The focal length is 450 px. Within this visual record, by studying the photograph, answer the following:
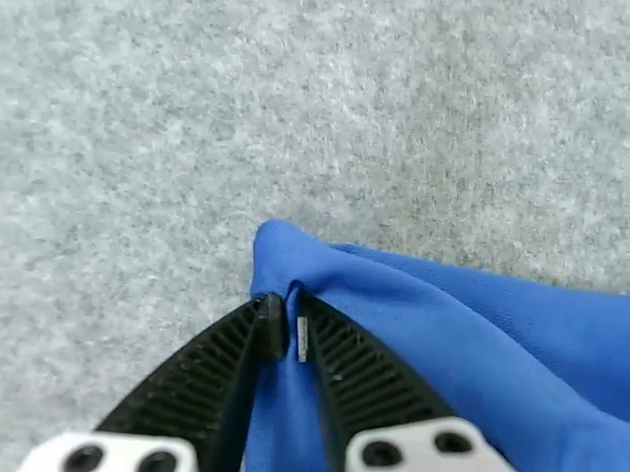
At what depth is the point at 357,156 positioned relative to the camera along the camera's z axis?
5.42 inches

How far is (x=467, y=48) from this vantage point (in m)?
0.146

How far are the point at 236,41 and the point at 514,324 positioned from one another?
11.8 centimetres

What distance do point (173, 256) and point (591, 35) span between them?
157mm

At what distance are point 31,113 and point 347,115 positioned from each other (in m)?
0.091

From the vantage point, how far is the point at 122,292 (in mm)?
124

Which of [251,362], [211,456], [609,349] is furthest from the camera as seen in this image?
[609,349]

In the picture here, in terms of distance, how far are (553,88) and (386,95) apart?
58 millimetres

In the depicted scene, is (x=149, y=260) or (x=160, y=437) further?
(x=149, y=260)

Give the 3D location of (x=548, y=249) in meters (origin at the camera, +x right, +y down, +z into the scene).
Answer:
(0.079, 0.006, 0.145)

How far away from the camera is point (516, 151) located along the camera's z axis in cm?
14.5

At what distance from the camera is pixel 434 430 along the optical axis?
0.248ft

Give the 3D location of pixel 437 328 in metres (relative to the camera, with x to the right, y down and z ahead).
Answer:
(0.037, 0.027, 0.126)

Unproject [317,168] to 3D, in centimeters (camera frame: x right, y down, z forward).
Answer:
(0.4, -1.9, 13.5)

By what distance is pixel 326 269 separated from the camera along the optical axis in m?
0.123

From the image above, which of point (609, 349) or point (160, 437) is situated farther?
point (609, 349)

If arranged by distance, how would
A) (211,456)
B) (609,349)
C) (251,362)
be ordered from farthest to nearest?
(609,349) > (251,362) > (211,456)

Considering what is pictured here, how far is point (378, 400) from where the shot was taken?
0.288 ft

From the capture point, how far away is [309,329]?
4.52 inches

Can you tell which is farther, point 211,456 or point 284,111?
point 284,111

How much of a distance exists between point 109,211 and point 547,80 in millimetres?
144

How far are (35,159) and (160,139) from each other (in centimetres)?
3.4

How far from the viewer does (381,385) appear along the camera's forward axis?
0.300 feet
